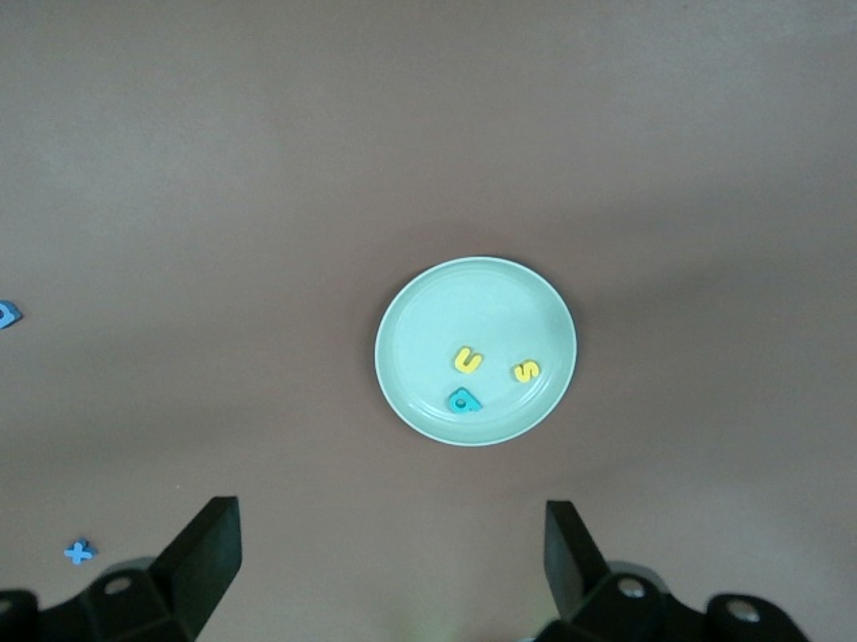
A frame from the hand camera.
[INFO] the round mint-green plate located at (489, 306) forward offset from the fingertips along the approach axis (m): 0.357
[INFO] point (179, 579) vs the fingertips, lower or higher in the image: lower
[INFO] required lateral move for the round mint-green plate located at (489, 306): right
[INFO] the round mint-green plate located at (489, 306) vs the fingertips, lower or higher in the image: higher
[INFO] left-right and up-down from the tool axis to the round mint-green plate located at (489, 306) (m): right by 0.071; up by 0.035
